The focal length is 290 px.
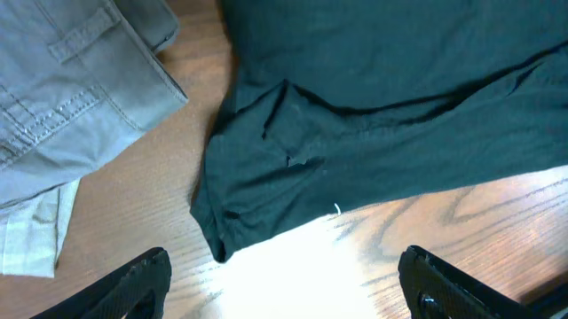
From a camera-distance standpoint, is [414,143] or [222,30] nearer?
[222,30]

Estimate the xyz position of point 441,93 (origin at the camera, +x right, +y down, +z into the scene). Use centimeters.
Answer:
(16.1, -6.9, 29.7)

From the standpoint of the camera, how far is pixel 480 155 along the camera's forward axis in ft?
1.035

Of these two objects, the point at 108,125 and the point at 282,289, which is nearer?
the point at 108,125

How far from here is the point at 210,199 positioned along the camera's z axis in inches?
9.67

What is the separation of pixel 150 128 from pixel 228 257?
127 millimetres

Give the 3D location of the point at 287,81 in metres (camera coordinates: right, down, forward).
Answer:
(0.001, -0.068, 0.247)

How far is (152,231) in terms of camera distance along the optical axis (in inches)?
10.03

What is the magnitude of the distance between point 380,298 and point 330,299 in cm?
5.9

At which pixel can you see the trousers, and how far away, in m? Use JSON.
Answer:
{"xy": [61, 80], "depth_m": 0.172}

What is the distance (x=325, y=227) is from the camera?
0.952ft

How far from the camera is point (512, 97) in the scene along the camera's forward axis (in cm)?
31.1

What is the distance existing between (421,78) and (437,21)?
2.31 inches

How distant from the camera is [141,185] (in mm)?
248

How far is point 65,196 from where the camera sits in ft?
0.751

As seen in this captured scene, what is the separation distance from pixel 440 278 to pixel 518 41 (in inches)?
14.09

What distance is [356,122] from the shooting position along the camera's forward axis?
0.266 m

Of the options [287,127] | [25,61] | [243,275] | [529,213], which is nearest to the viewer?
[25,61]
